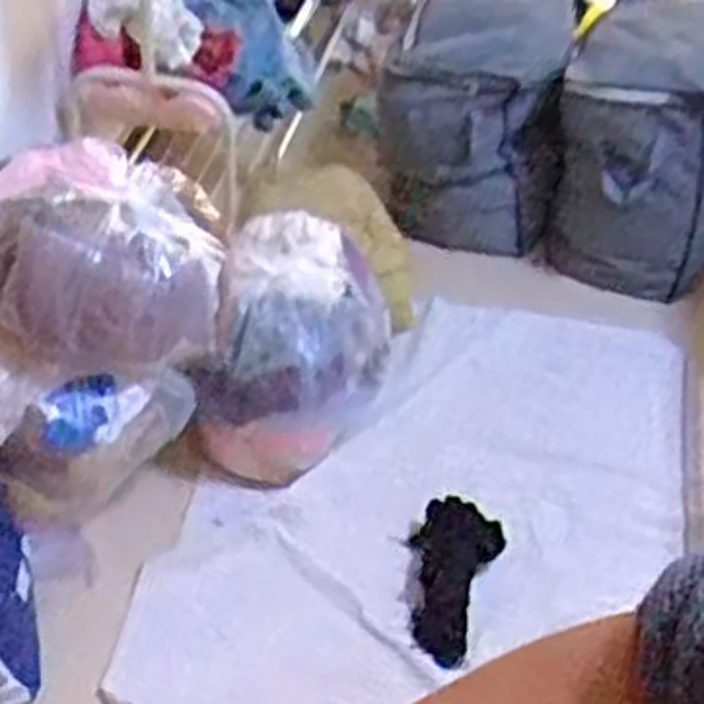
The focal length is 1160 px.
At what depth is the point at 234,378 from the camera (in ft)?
5.718

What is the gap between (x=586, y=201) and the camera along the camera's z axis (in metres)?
2.322

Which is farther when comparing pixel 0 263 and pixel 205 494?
pixel 205 494

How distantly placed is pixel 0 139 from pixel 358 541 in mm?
820

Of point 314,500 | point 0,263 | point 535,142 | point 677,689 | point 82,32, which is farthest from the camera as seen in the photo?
point 535,142

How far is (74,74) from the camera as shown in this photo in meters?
2.100

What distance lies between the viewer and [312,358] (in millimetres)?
1774

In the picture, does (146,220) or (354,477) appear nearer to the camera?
(146,220)

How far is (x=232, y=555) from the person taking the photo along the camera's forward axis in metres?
1.734

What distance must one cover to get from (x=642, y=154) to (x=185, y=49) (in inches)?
33.02

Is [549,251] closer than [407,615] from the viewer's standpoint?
No

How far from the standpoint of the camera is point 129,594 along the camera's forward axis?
1650 mm

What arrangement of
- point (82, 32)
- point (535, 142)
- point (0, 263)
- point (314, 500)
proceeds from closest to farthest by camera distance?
point (0, 263), point (314, 500), point (82, 32), point (535, 142)

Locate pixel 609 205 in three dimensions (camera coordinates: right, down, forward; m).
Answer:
(0.485, -0.274, 2.312)

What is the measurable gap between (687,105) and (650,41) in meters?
0.157

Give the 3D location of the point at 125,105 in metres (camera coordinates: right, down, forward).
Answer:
(-0.410, -0.442, 2.116)

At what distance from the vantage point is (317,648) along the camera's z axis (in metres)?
1.603

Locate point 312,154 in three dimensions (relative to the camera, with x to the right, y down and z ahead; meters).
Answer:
(-0.080, -0.377, 2.290)

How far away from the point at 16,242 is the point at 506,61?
3.503 ft

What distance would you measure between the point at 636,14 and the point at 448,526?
3.917 ft

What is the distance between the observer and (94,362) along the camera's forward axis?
1.645 meters

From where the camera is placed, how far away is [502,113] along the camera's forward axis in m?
2.243

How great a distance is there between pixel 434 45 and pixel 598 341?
2.031 ft
